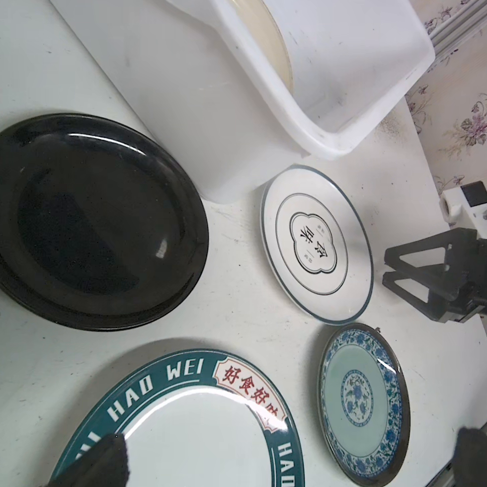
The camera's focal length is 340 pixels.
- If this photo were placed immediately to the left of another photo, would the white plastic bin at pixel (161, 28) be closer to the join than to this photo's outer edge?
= no
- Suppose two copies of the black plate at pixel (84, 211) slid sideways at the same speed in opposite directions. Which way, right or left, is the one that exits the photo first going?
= left
